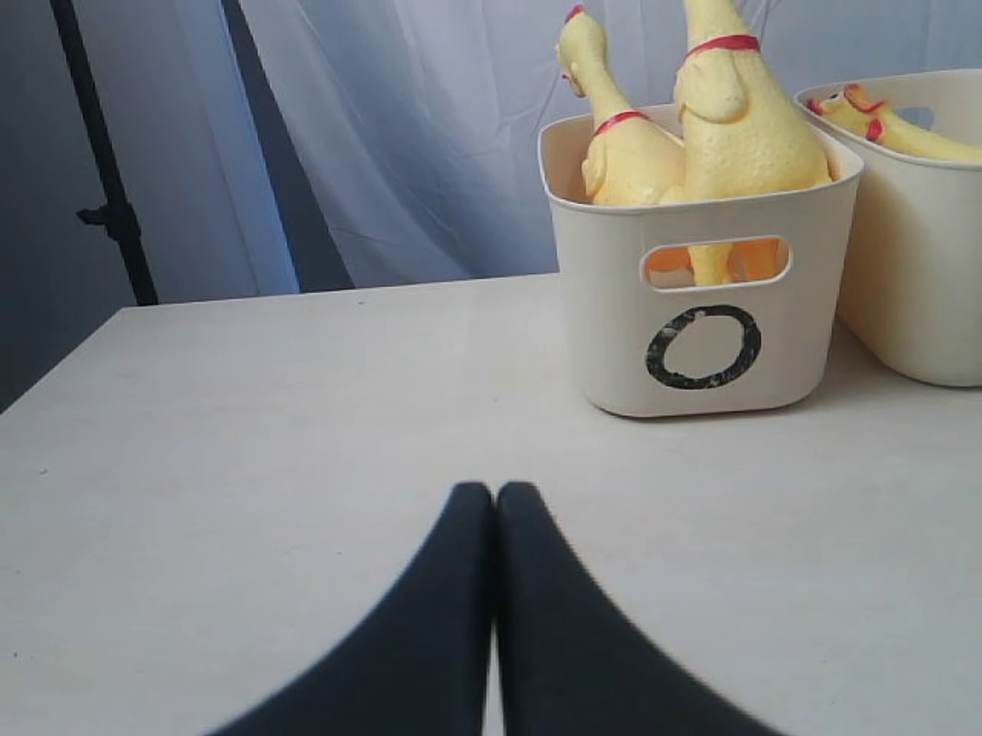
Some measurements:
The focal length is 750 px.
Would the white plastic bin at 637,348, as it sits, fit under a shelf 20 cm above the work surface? Yes
